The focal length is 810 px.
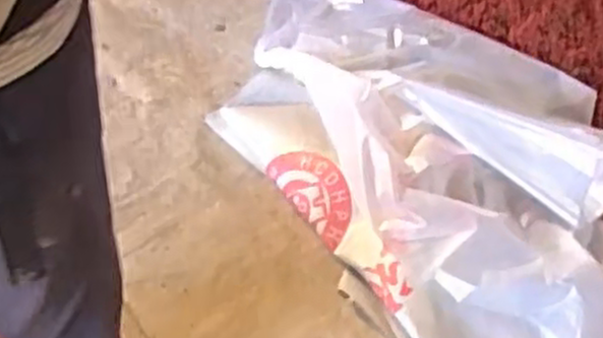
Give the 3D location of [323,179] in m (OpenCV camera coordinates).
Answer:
(0.044, 0.019, 1.587)

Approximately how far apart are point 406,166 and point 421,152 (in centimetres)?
4.7

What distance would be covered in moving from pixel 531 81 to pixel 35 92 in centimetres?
122.2

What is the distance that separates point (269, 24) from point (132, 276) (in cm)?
73.0

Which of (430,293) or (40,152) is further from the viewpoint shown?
(430,293)

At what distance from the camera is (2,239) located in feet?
2.731

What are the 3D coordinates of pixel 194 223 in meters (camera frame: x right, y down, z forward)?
(-0.211, 0.108, 1.620)

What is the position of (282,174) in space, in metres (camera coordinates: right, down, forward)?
(-0.038, 0.010, 1.638)

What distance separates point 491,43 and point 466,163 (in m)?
0.387

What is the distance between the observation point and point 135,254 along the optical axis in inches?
62.00

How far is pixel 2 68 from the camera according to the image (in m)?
0.712

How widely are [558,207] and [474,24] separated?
1.811 ft

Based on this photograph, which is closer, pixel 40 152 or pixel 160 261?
pixel 40 152

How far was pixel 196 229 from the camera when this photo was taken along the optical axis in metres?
1.610

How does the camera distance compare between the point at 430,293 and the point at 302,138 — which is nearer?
the point at 430,293

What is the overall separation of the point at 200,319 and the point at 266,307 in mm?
123

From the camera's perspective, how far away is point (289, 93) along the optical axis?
1757 millimetres

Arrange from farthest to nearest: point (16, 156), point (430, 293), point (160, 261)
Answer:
point (160, 261) → point (430, 293) → point (16, 156)

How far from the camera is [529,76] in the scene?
5.690 ft

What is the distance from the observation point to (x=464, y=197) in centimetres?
153.3

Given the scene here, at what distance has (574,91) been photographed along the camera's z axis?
5.570 feet

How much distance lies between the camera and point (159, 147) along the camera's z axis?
1.757m

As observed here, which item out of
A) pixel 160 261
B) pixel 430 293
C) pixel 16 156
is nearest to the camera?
pixel 16 156
